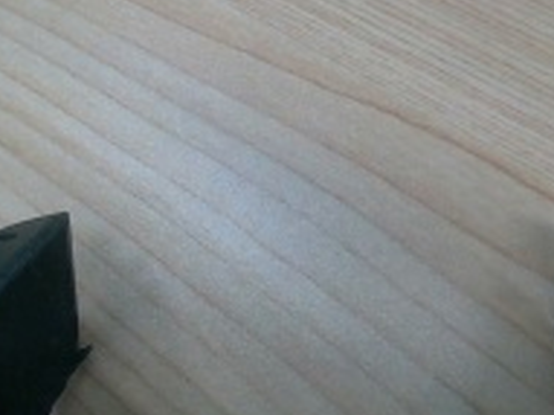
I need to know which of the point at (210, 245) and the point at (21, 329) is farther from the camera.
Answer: point at (210, 245)
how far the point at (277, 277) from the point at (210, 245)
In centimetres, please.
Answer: 1.3
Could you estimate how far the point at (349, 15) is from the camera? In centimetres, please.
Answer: 13.7
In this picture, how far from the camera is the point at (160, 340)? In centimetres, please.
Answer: 10.1
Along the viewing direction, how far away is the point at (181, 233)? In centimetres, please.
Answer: 11.1
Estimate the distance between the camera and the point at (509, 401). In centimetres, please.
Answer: 9.8
